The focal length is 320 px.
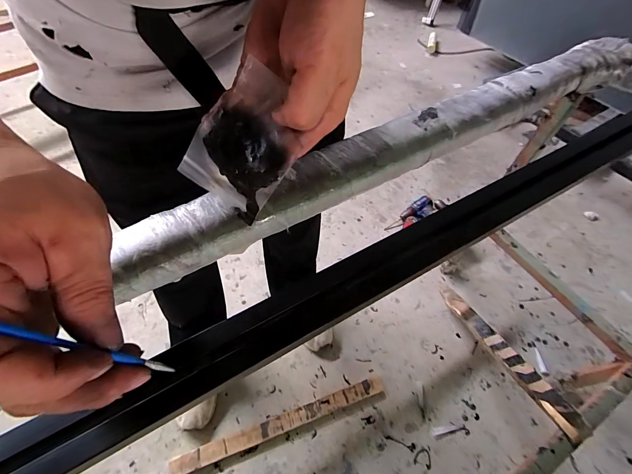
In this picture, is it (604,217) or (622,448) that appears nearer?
(622,448)

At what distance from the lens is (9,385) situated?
11.8 cm

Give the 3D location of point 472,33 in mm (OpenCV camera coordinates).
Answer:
(939, -1226, 1915)

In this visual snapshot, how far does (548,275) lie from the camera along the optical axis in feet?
2.69

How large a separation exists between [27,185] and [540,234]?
1561mm

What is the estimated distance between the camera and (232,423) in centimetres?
87.7

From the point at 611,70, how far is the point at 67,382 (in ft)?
2.52

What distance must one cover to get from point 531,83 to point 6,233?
1.925 ft

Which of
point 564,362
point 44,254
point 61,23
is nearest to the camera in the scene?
point 44,254

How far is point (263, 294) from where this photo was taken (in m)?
1.10

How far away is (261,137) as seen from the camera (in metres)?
0.23

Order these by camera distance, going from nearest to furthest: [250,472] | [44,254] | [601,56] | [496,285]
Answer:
[44,254]
[601,56]
[250,472]
[496,285]

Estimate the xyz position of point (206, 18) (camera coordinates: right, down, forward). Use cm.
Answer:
(-10.0, -19.9, 29.0)

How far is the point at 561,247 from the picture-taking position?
1239 millimetres

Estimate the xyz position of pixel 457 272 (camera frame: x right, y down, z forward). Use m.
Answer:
(0.521, 0.131, 1.172)

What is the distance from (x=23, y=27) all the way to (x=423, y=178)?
1.38 metres

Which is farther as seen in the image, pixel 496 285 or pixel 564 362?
pixel 496 285

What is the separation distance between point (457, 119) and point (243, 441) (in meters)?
0.90

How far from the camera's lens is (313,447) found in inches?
33.70

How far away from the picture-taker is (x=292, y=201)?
331 millimetres

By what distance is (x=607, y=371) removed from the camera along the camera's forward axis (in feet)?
2.46

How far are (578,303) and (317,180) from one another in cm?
80.0

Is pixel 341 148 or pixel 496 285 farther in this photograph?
pixel 496 285
